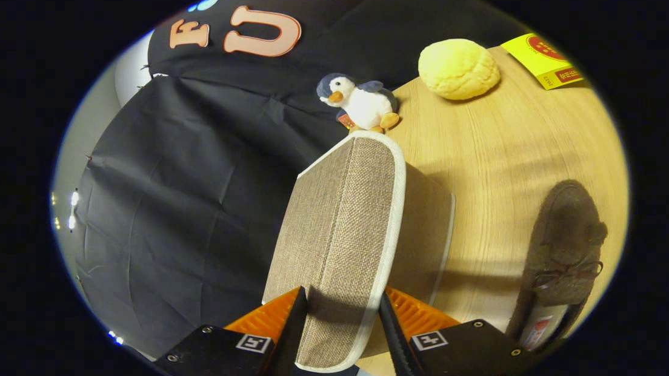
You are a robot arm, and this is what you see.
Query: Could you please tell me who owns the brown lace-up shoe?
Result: I'm sorry, but I can't tell who owns the shoe from a photo.
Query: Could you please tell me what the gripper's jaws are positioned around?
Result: A beige fabric-covered box
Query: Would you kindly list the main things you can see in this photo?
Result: I can see a penguin plush, a round yellow object, a yellow packet, a brown shoe, a woven fabric box, a wooden table, a black cloth backdrop with letters on it, and a gripper.
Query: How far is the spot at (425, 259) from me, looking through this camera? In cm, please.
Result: I'd say 18.7 cm.
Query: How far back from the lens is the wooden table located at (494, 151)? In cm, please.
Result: Somewhere near 22.0 cm.
